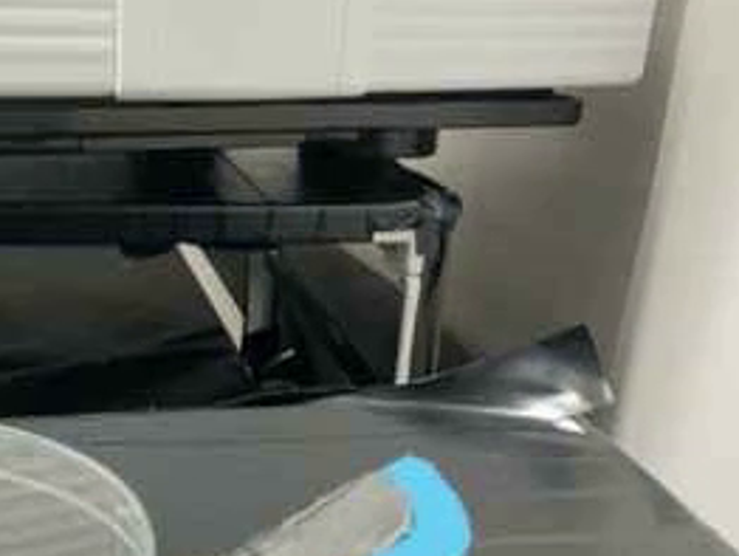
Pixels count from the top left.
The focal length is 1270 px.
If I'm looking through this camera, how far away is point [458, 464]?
It's 230 millimetres away.
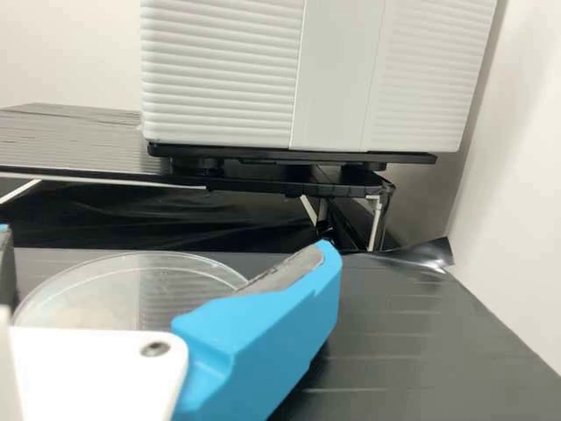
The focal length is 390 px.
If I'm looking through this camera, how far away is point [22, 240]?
It's 673 millimetres away.
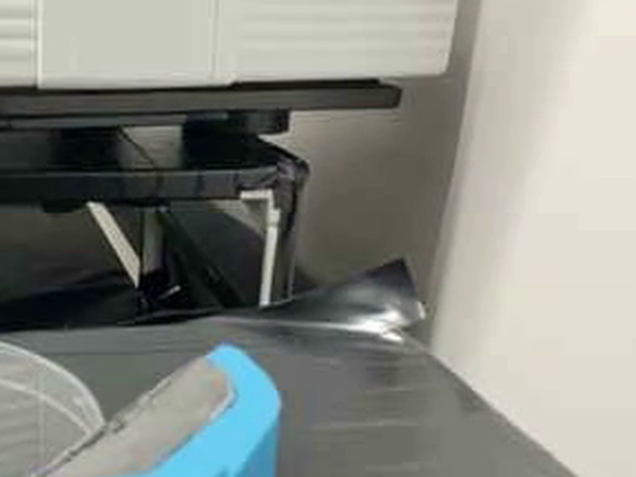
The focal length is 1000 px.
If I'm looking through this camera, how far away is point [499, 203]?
It's 475 millimetres away.
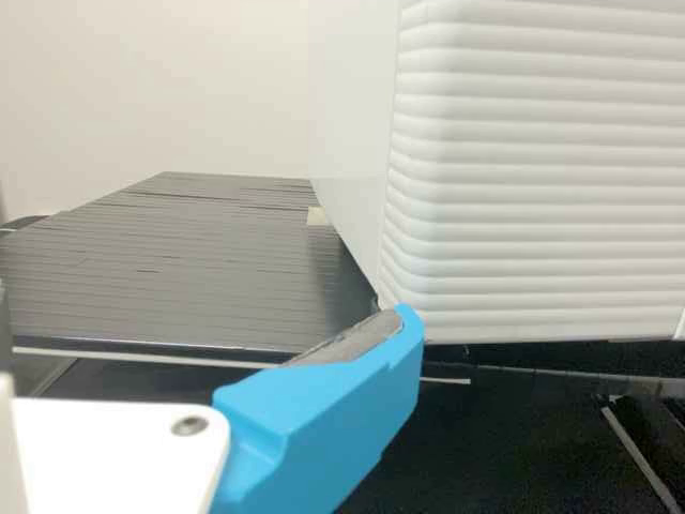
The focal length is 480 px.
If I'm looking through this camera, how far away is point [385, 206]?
It's 234 millimetres away.
